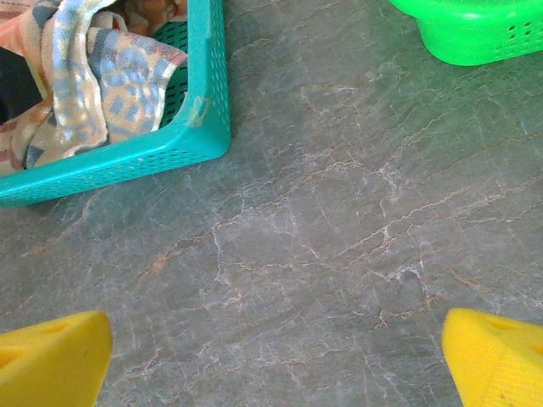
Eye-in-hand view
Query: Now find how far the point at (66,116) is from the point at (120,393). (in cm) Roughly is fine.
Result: 25
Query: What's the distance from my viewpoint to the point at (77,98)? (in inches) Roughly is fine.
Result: 12
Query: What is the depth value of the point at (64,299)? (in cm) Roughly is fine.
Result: 33
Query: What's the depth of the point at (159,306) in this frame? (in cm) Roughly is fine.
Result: 29
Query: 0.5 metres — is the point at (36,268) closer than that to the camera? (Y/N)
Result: Y
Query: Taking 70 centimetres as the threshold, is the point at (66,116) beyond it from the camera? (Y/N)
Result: N
